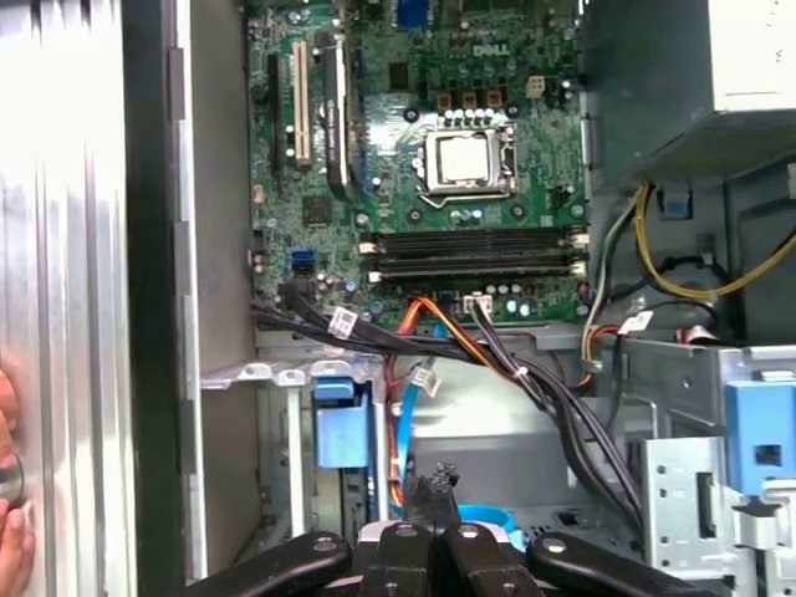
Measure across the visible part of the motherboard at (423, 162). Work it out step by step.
Physical size ≈ 24.4 cm
Edges: (251, 164), (582, 161)
Apparent size = √((582 - 251)² + (164 - 161)²) = 331 px
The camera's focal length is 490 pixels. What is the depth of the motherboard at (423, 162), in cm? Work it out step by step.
Depth = focal length × physical size / apparent size = 490 × 24.4 / 331 = 36.1 cm
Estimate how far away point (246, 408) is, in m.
0.35
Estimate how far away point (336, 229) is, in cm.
36.1
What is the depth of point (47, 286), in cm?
38.4
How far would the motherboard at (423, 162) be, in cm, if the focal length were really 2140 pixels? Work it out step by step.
Depth = focal length × physical size / apparent size = 2140 × 24.4 / 331 = 157.8 cm
